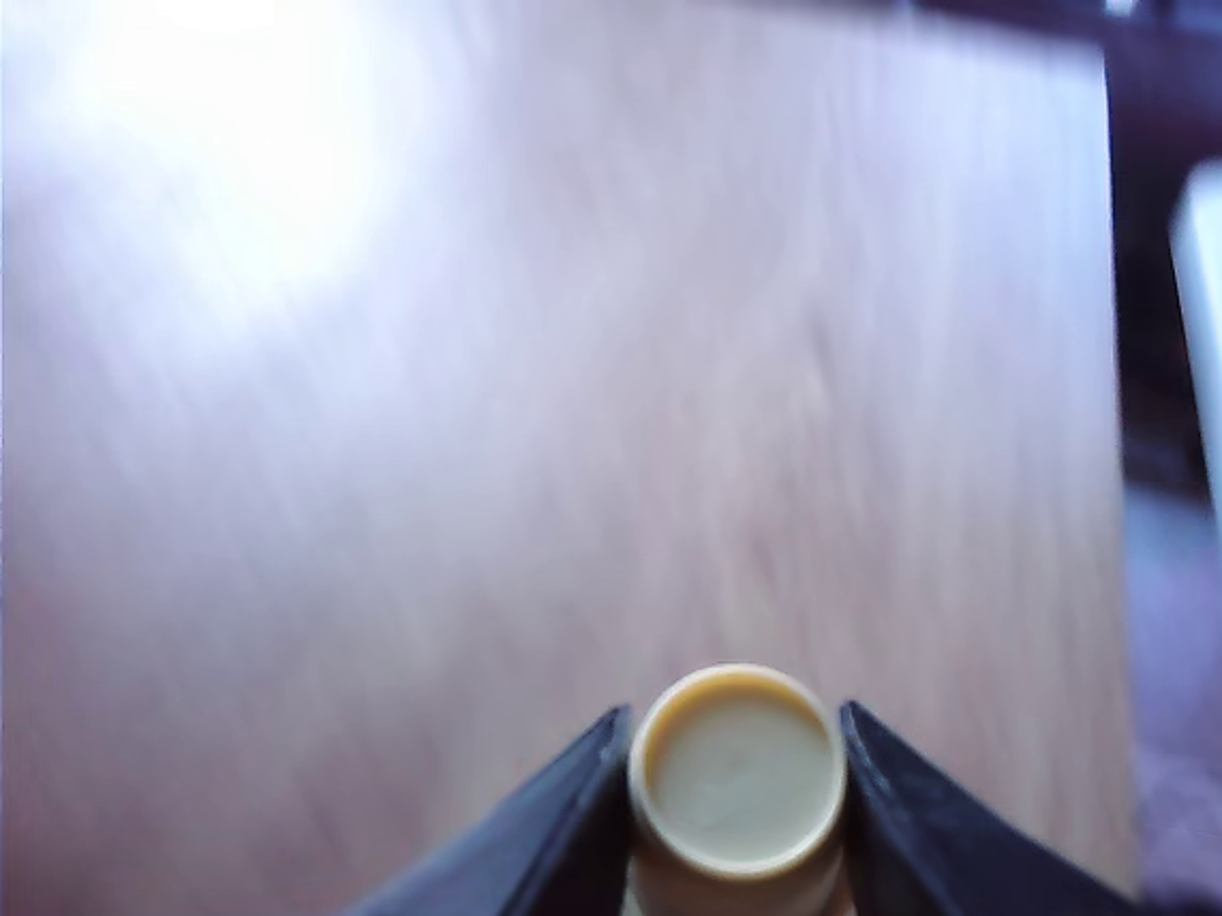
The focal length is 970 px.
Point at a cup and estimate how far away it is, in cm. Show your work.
Location: (739, 758)
Edges: (634, 816), (839, 816)
Size in the image = 839 - 634 = 205 px
True size ≈ 2.3 cm
Distance = focal length * true size / size in the image = 970 * 2.3 / 205 = 10.9 cm
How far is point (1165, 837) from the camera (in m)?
0.241
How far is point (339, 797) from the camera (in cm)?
24.2
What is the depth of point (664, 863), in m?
0.110
